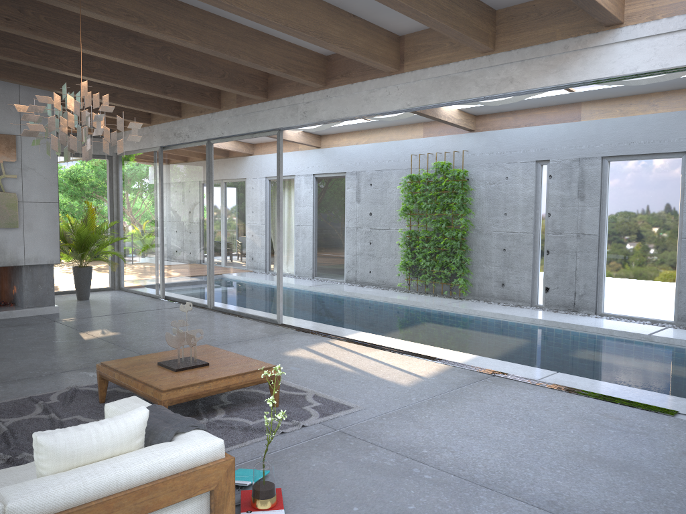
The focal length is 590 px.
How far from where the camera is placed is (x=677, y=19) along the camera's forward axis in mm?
4509

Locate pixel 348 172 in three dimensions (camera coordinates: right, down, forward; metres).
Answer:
(0.11, -1.88, 13.15)

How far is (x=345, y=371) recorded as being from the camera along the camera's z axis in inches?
236

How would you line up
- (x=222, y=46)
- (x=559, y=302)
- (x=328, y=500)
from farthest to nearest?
(x=559, y=302)
(x=222, y=46)
(x=328, y=500)

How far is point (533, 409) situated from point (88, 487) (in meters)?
3.58

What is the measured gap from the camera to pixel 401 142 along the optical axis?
1202 centimetres

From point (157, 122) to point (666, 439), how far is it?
9.07 m

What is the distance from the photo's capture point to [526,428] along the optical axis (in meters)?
4.43

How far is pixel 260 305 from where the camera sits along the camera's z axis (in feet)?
28.7

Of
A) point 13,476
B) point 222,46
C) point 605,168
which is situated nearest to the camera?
point 13,476

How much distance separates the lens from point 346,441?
13.6 ft

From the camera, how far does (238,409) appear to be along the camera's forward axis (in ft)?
15.7

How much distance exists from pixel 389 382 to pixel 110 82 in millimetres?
5390

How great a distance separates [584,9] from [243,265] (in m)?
5.95

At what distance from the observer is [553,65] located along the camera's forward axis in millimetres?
5245

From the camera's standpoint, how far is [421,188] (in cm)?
1136

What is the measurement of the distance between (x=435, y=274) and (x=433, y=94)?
5575mm

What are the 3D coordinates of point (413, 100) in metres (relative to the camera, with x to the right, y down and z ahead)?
(0.75, -1.68, 6.38)

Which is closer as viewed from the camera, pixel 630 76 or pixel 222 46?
pixel 630 76

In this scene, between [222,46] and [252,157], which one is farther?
[252,157]

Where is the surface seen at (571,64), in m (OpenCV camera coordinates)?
(1.97, -1.66, 5.13)

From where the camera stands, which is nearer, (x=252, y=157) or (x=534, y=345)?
(x=534, y=345)

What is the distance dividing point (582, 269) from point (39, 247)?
332 inches
